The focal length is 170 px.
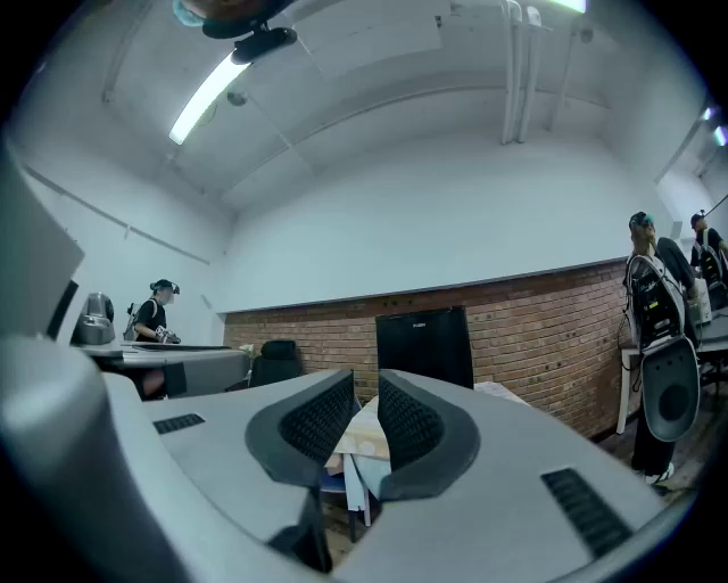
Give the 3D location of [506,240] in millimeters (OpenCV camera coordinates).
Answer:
(986, -322, 985)

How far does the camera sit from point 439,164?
4.346 ft

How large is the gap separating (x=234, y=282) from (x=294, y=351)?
141.5cm

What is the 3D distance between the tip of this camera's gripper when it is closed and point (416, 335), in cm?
68.8

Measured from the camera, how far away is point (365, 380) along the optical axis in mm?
1214

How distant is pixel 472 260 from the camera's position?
41.30 inches

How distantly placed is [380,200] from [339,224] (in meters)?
0.430

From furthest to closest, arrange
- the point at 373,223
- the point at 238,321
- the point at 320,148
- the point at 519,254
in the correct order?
the point at 238,321
the point at 320,148
the point at 373,223
the point at 519,254

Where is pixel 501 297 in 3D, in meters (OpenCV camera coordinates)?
(0.950, 0.075, 1.026)

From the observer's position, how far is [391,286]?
1207mm

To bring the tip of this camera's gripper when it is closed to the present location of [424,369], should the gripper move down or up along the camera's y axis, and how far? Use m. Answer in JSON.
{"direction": "down", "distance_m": 0.303}

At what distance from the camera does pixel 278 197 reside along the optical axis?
210.3cm

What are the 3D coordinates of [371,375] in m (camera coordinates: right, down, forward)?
(0.045, 0.662, 1.212)

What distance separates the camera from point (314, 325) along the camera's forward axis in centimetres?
150.8

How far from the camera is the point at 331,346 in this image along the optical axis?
139.0cm

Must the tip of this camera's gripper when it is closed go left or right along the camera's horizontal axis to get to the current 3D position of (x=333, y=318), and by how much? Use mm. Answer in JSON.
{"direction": "left", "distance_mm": 264}

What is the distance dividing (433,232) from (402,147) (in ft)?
3.812

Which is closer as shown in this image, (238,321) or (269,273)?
(269,273)

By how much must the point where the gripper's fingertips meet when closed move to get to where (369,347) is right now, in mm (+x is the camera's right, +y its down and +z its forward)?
(36, 412, 1170)

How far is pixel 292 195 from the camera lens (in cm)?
197.1

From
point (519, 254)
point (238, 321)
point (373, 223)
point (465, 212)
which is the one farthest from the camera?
point (238, 321)

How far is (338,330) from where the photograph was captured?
1407 mm

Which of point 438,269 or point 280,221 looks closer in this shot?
point 438,269

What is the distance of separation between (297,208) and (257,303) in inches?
45.92

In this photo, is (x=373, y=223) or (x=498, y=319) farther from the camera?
(x=373, y=223)

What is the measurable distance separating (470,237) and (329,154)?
1.816 meters

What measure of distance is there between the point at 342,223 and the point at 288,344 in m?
1.179
